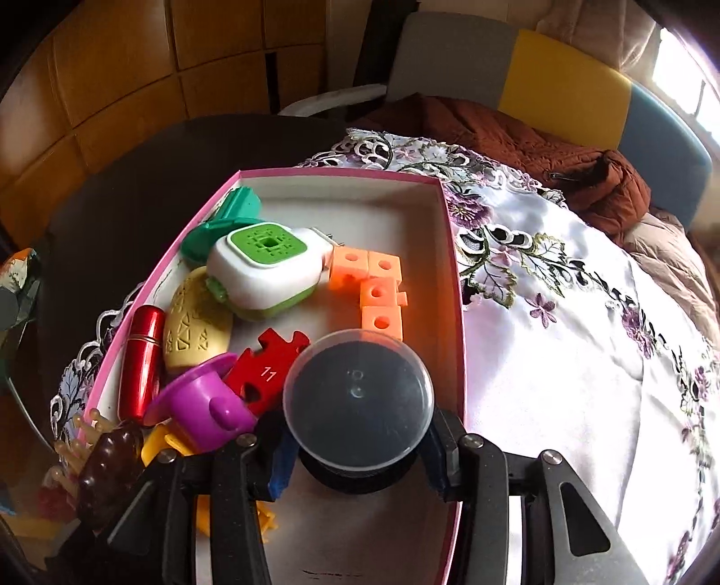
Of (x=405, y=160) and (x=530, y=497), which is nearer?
(x=530, y=497)

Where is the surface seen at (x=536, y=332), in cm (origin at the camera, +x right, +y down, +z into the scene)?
(12.2, 1.2, 16.1)

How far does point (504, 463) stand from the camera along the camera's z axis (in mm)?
64

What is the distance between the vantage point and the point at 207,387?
100 millimetres

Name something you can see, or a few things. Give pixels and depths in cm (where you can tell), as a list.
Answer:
- green stand (225, 216): 16.6 cm
- brown brush (108, 468)
- purple cup (203, 405): 9.4 cm
- pink box (448, 254): 16.2 cm
- flowered cloth (563, 338): 16.0 cm
- clear lid (358, 398)

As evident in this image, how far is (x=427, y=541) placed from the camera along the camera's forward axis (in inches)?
3.58

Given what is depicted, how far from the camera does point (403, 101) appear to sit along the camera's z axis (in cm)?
61.1

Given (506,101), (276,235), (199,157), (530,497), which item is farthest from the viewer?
(506,101)

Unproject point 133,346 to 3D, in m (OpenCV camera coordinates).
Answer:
(-0.127, 0.018, 0.118)

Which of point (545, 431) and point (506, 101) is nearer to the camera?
point (545, 431)

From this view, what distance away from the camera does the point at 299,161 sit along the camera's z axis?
291mm

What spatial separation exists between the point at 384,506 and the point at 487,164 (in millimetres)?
352

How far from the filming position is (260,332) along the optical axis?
0.506 feet

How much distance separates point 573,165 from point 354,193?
53.3cm

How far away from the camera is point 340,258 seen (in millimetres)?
154

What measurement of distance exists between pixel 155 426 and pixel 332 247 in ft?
0.461

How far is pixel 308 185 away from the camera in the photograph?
8.90 inches

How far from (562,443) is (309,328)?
173 mm
